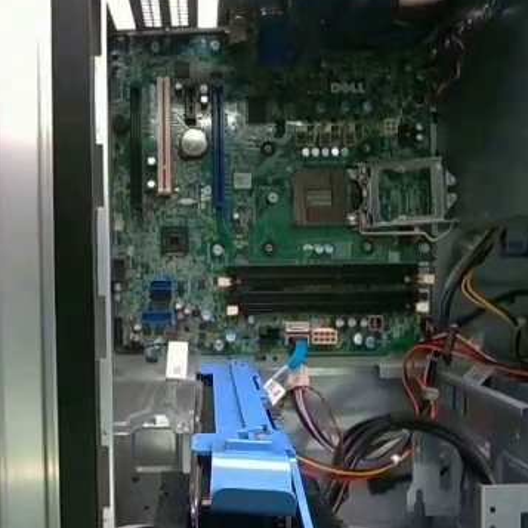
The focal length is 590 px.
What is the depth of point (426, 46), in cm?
43.8
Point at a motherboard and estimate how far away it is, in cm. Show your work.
Position in the image: (281, 193)
Edges: (279, 68), (279, 352)
Apparent size = 352 − 68 = 284 px
Physical size ≈ 21.5 cm
Distance = focal length × physical size ÷ apparent size = 590 × 21.5 ÷ 284 = 44.7 cm
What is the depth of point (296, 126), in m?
0.441
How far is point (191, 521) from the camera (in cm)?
12.6
